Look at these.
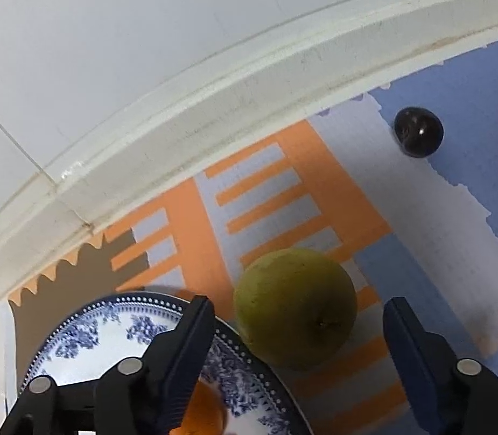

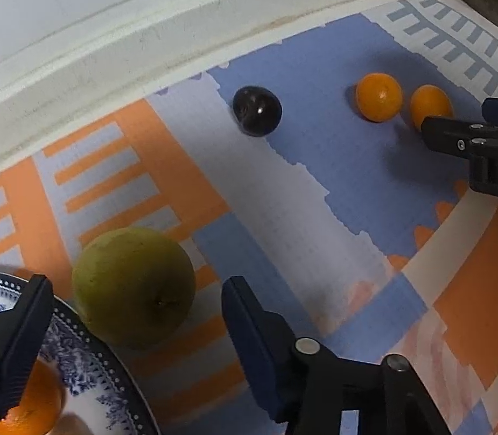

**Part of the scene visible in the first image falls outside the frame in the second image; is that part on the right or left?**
left

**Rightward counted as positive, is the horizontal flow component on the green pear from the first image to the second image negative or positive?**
negative

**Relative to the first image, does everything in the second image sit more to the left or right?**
left

